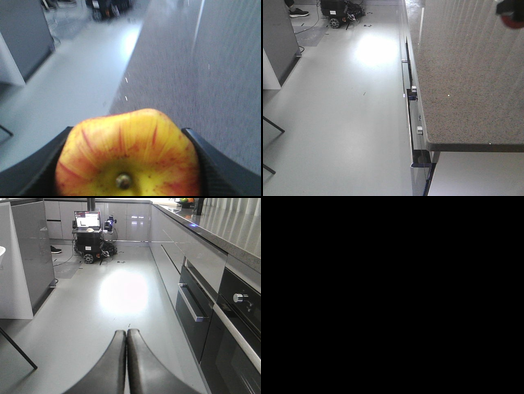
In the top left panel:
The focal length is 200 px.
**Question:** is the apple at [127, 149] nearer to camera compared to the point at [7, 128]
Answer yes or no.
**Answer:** Yes.

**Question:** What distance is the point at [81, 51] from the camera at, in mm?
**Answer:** 2361

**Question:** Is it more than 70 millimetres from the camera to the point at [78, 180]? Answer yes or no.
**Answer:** Yes.

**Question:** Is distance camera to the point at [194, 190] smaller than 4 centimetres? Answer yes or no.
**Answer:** No.

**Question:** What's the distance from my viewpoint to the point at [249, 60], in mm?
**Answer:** 745

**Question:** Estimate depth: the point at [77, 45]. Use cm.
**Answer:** 245.9

